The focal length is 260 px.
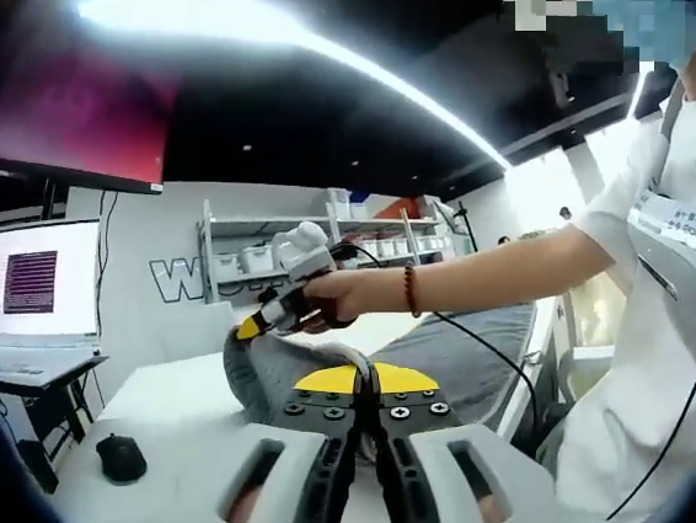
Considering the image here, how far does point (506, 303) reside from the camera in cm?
26.8

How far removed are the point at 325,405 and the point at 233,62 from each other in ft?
7.707

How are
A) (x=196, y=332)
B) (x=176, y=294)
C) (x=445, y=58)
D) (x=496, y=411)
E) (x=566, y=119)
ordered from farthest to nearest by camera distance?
1. (x=566, y=119)
2. (x=176, y=294)
3. (x=445, y=58)
4. (x=196, y=332)
5. (x=496, y=411)

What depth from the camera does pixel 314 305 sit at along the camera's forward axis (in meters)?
0.370

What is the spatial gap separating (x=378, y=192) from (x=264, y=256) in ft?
9.452

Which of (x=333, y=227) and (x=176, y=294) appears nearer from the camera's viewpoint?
(x=176, y=294)

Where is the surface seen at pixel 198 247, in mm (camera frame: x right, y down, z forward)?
(-1739, -137, 2659)

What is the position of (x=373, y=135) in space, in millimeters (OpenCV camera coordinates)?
(308, -1601, 3040)

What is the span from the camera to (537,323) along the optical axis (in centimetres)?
37.2

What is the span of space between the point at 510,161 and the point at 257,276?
5.253 metres

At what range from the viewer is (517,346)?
31.6 cm

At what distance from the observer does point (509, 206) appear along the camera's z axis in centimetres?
472.2

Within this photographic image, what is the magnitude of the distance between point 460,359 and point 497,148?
15.795 ft

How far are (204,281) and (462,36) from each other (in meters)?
3.661

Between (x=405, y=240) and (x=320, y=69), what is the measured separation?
2.810m

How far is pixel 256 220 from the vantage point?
2528mm

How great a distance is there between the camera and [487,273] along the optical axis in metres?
0.269

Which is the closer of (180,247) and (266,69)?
(266,69)

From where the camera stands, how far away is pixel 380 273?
0.332m

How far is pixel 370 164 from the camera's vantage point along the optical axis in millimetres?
3716

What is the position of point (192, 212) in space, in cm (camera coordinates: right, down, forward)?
(-187.5, -56.1, 267.4)

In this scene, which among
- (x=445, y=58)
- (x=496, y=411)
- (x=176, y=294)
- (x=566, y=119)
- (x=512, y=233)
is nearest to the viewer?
(x=496, y=411)
